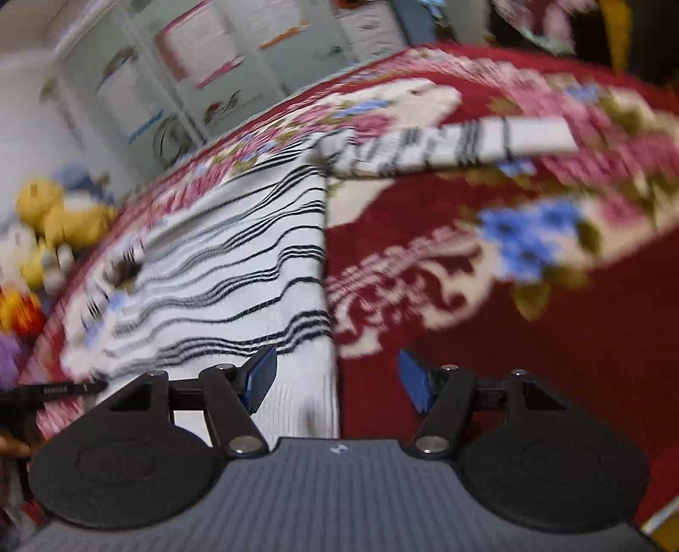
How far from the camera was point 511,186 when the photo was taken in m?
0.257

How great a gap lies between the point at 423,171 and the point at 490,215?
0.115 meters

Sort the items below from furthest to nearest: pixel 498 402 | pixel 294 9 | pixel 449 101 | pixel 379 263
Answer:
pixel 294 9
pixel 449 101
pixel 379 263
pixel 498 402

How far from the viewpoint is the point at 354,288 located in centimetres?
25.6

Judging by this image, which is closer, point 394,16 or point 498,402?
point 498,402

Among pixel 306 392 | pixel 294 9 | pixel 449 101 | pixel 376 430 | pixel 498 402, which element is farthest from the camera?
pixel 294 9

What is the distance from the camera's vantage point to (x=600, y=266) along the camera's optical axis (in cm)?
16.2

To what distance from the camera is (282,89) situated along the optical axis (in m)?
2.114

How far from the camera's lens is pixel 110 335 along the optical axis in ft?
1.421

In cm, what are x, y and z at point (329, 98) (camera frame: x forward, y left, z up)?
(87.7, 3.4, 55.4)

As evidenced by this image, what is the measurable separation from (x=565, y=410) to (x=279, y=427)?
0.170m

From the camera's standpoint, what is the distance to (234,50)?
1.840 metres

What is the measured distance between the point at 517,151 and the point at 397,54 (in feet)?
3.572

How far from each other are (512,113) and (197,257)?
48.6cm

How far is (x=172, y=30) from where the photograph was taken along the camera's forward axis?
160.8cm

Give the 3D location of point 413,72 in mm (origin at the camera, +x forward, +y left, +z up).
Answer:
(727, -200, 562)

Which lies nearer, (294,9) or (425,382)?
(425,382)

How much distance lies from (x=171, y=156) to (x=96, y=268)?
1842mm

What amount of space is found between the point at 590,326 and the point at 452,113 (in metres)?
0.407

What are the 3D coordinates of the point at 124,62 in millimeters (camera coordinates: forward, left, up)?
(1665, 1752, 1739)

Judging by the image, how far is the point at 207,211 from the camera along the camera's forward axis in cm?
49.2

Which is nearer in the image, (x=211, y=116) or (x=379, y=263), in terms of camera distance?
(x=379, y=263)

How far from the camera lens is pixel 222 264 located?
0.362 m
